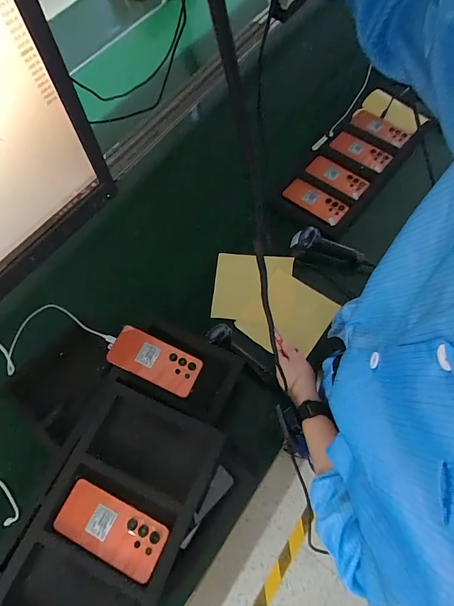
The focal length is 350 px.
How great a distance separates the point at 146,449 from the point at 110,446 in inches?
2.31

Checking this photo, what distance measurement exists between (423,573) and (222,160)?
37.05 inches

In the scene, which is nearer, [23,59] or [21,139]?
[23,59]

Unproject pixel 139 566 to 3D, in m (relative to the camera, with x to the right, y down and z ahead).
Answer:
(-0.128, 0.387, 0.511)

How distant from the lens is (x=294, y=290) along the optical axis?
0.842 meters

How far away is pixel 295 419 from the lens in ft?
1.786

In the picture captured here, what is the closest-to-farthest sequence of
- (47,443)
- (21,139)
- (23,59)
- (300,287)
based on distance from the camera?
(23,59) → (21,139) → (47,443) → (300,287)

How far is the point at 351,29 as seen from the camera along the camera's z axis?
695mm

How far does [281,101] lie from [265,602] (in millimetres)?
1535

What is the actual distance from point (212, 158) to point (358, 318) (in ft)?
2.190

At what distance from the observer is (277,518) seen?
1.262 m

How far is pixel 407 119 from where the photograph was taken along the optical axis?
92.3 centimetres

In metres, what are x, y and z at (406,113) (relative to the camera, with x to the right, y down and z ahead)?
(0.475, -0.502, 0.921)

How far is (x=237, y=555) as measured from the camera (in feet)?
4.014

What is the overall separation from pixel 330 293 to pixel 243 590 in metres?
1.076

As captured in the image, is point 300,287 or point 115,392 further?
point 300,287

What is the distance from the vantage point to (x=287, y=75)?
2.443 ft

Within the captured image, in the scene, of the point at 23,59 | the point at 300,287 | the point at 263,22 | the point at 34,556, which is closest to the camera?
the point at 23,59

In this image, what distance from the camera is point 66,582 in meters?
0.501

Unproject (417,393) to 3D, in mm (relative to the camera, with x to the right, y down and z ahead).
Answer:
(159, 75, 290)

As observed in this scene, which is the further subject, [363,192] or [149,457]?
[363,192]

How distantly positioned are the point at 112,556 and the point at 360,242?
0.773m

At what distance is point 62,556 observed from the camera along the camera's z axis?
516 millimetres
